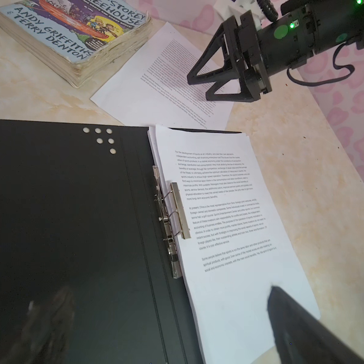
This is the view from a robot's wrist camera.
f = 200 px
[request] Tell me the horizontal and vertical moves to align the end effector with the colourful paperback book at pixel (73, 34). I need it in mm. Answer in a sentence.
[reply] The lateral and vertical move bringing the gripper in line with the colourful paperback book at pixel (73, 34) is 130 mm left and 133 mm up.
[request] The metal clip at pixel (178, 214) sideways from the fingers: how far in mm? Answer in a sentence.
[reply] The left/right displacement of the metal clip at pixel (178, 214) relative to the tool tip is 14 mm right.
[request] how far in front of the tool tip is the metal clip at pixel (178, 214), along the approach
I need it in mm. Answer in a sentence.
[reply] The forward offset of the metal clip at pixel (178, 214) from the gripper's fingertips along the gripper's pointing direction is 147 mm.
